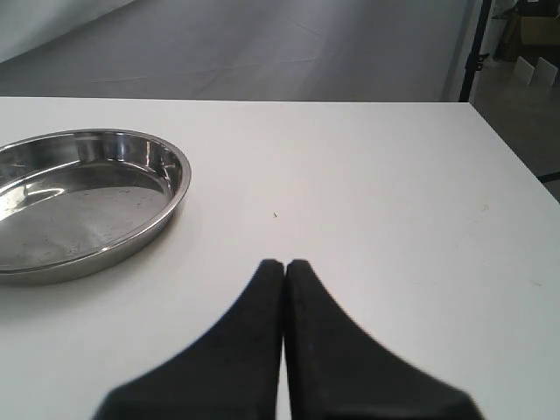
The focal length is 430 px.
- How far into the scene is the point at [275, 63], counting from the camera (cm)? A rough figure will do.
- 90 cm
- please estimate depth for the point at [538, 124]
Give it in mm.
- 2353 mm
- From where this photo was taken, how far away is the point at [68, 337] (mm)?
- 279 mm
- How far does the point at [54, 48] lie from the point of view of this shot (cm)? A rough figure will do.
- 81 cm
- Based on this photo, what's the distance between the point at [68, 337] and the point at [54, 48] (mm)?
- 699 mm
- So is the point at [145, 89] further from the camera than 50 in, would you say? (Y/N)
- N
